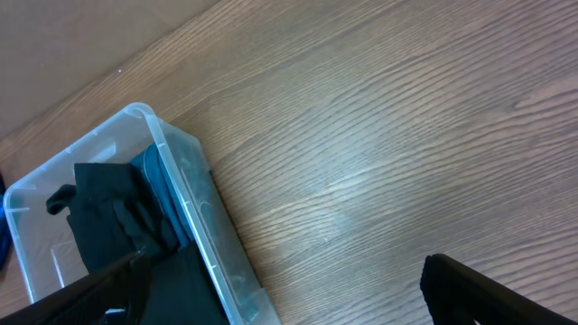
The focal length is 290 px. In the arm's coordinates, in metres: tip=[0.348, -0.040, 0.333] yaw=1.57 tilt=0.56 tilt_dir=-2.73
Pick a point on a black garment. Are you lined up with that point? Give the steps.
Black garment: at (119, 226)
Going straight down, the gripper lands at: (345, 204)
Offset right in the picture ≈ -0.295 m
Offset up in the picture ≈ -0.031 m
Picture right, in the arm's axes = (cos(yaw), sin(yaw)) = (cos(1.57), sin(1.57)) = (0.001, 1.000)
Picture up, in the arm's axes = (-sin(yaw), cos(yaw)) = (-1.000, 0.001)
Move = offset right × picture right + offset up × picture up = -0.295 × (0.001, 1.000) + (-0.031) × (-1.000, 0.001) = (0.031, -0.295) m
New position = tip + move = (0.348, -0.040) + (0.031, -0.295) = (0.379, -0.335) m
Distance to move = √(0.031² + (-0.295)²) = 0.297 m
Lined up (within 0.02 m)? 0.297 ≥ 0.02, so no
